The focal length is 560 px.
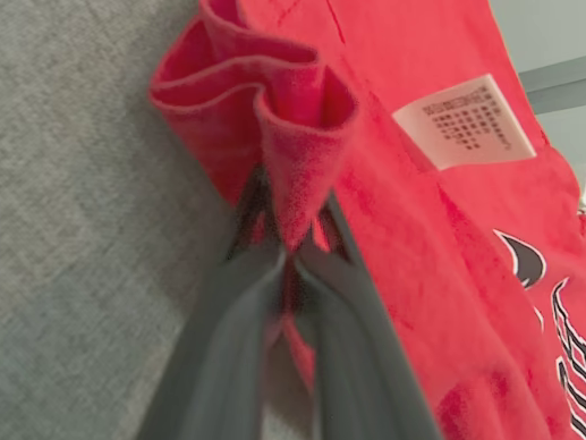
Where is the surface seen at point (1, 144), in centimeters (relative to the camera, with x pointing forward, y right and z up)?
(8.5, -4.6, 1.2)

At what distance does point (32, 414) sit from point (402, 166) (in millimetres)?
120

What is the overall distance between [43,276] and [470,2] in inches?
8.91

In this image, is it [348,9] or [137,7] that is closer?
[137,7]

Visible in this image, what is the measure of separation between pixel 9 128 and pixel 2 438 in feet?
0.15

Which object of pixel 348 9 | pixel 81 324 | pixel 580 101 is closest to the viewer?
pixel 81 324

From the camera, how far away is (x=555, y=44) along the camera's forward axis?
2.234 feet

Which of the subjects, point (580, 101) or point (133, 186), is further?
point (580, 101)

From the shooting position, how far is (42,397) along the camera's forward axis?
0.09 m

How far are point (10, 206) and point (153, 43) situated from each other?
0.145 feet

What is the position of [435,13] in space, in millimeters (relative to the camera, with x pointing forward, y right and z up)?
(223, 58, 84)

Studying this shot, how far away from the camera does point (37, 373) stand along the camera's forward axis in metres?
0.09

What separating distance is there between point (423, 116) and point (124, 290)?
0.347 feet

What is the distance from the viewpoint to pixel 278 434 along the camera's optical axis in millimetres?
127

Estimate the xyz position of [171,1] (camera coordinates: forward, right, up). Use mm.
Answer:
(114, -25, 46)

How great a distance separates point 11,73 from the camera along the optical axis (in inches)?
3.41

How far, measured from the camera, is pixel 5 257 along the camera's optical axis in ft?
0.28

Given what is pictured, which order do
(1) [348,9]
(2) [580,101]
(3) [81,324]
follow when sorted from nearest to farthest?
(3) [81,324] < (1) [348,9] < (2) [580,101]

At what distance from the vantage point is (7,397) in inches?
3.27

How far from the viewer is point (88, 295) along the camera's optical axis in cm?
9.4

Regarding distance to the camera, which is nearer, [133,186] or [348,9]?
[133,186]

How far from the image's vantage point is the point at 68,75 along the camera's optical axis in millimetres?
94

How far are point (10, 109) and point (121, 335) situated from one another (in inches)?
1.68
